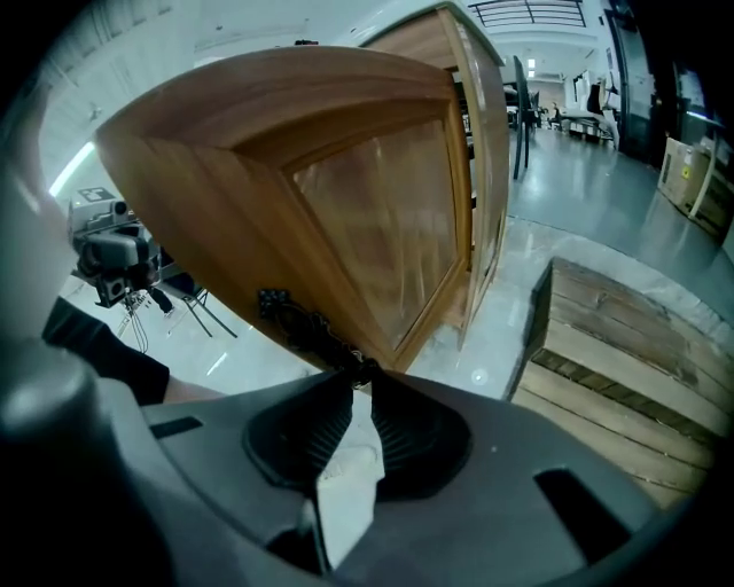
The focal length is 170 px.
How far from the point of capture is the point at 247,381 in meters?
0.806

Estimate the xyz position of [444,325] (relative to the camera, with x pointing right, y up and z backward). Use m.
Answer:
(0.297, -0.136, -0.623)

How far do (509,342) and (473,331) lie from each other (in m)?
0.136

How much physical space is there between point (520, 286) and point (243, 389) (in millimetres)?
1456

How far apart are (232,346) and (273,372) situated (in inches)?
19.70

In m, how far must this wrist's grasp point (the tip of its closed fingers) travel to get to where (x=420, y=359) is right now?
0.561

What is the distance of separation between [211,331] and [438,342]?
1670mm

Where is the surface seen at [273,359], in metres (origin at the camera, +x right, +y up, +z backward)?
(-0.501, -0.378, -0.836)

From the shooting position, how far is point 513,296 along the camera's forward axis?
564 mm

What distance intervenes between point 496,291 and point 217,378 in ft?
5.454

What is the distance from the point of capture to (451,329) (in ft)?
1.976

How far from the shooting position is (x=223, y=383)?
2.772 feet

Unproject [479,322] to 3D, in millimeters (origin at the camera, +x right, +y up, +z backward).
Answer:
(418, -123, -568)

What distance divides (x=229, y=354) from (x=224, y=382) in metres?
0.191

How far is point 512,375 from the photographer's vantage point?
1.384 feet

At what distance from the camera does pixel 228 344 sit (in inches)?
40.44

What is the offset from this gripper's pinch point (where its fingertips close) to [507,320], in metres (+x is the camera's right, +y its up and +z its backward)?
(0.522, -0.060, -0.422)

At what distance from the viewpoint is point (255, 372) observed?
82.6cm

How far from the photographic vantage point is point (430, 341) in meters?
0.612

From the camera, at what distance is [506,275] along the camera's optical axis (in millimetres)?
618
